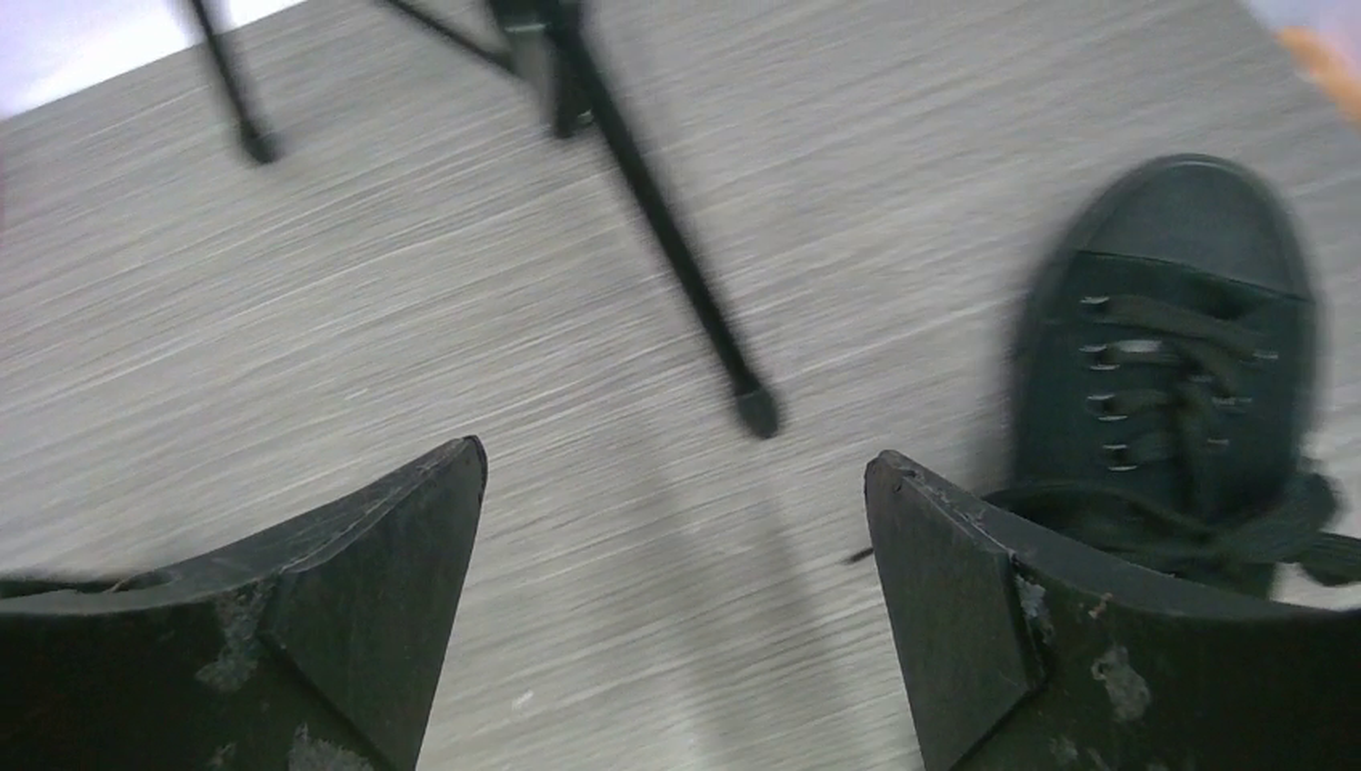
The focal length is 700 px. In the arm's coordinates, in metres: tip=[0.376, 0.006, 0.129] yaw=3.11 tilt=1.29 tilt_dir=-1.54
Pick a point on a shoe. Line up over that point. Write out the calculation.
Shoe: pixel (1164, 354)
Spot straight below the gripper: (741, 556)
Error right in the picture ≈ 0.136 m
Error up in the picture ≈ 0.049 m
Picture right, in the arm's axes = (cos(yaw), sin(yaw)) = (cos(3.11), sin(3.11)) = (-1.000, 0.032)
Picture up, in the arm's axes = (-sin(yaw), cos(yaw)) = (-0.032, -1.000)
Move = error right × picture right + error up × picture up = 0.136 × (-1.000, 0.032) + 0.049 × (-0.032, -1.000) = (-0.138, -0.045) m
Goal = tip + move = (0.376, 0.006) + (-0.138, -0.045) = (0.238, -0.039) m
Length of the move = √((-0.138)² + (-0.045)²) = 0.145 m
Lined up before moving (within 0.02 m)? 0.145 ≥ 0.02, so no
